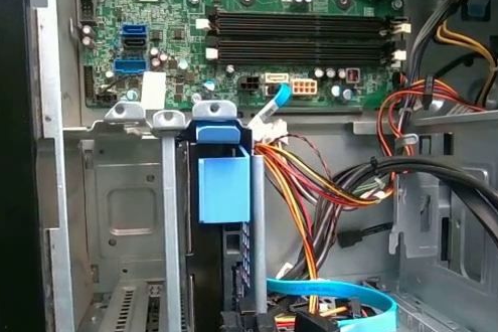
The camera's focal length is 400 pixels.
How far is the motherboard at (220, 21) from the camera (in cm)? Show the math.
Actual size ≈ 23.6 cm
Edges: (78, 21), (401, 21)
Size in the image = 401 - 78 = 323 px
Depth = focal length · actual size / size in the image = 400 · 23.6 / 323 = 29.2 cm
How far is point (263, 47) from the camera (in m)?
0.29
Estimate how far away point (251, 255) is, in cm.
17.0
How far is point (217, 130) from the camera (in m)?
0.15
